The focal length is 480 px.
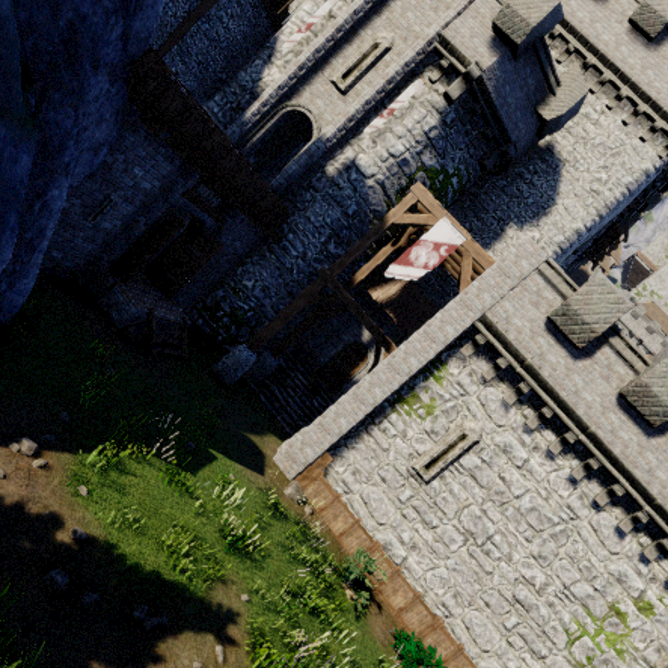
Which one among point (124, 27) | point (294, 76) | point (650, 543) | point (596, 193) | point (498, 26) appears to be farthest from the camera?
point (596, 193)

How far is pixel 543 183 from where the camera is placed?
21446 mm

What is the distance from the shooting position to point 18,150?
310 inches

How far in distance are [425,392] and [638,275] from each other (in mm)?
78753

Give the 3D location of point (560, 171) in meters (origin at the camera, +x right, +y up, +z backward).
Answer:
(9.88, 6.95, -21.36)

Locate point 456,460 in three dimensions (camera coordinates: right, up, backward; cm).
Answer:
(394, -412, -1504)

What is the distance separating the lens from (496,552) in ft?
47.4

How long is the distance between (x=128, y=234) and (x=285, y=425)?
929 cm

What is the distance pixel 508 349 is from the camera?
1473cm

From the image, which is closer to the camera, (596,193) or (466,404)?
(466,404)

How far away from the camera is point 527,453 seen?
14623 millimetres

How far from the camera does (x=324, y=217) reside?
19.3m

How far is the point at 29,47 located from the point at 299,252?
1214 cm

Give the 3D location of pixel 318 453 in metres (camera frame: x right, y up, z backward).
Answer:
(-0.47, -3.98, -15.56)

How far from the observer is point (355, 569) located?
13170 millimetres

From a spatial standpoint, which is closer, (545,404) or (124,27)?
(124,27)

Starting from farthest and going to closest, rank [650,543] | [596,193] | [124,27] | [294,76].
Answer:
[596,193] → [294,76] → [650,543] → [124,27]

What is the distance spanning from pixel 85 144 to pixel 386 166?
11.8 metres

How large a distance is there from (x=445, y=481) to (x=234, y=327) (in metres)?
10.4

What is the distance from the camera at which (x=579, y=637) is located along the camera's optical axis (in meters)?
13.6

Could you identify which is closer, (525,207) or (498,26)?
(498,26)

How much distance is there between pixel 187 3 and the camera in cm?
1826

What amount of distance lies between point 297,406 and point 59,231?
11288 mm
